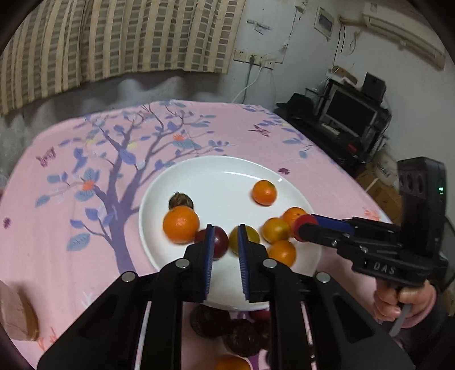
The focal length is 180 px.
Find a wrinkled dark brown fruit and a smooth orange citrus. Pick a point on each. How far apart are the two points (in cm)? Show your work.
Wrinkled dark brown fruit: at (207, 321), depth ≈ 13.6 cm
Smooth orange citrus: at (181, 222), depth ≈ 18.8 cm
Difference in the image plane ≈ 9.9 cm
Depth difference = 18.8 − 13.6 = 5.2 cm
Straight-line distance = √(difference in the image plane² + depth difference²) = √(9.9² + 5.2²) = 11.2 cm
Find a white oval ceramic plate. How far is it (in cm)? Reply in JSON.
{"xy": [218, 184], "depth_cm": 29.8}
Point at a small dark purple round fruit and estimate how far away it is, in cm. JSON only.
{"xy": [221, 240], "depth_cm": 18.6}
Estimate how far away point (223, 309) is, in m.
0.136
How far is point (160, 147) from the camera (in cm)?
35.3
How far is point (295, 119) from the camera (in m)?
1.149
